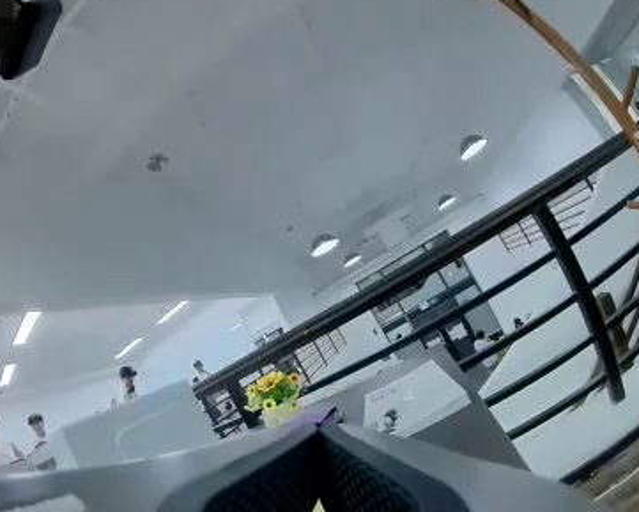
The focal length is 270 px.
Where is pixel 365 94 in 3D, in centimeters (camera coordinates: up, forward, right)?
(224.4, 348.4, 61.8)

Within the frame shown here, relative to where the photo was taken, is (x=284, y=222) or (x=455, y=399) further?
(x=284, y=222)

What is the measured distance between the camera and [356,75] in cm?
315.3

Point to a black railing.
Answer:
[579, 296]

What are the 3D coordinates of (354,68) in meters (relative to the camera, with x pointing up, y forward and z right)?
(2.346, 3.048, 0.422)

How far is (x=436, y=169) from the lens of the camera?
582.6 cm

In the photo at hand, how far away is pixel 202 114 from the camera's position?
265.7cm

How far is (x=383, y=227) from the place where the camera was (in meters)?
6.767

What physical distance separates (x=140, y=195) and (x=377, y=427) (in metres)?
3.650

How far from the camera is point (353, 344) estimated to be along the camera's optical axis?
644.1 centimetres

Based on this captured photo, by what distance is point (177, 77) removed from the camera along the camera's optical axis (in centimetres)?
219.3

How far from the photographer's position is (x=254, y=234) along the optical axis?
4928mm

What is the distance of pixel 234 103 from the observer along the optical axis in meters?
2.753

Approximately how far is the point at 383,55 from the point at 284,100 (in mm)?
1383

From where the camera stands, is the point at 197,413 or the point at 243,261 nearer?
the point at 197,413

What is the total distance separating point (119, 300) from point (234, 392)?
6.546 feet

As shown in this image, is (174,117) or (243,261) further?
(243,261)

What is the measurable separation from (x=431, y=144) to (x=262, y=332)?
16.907ft
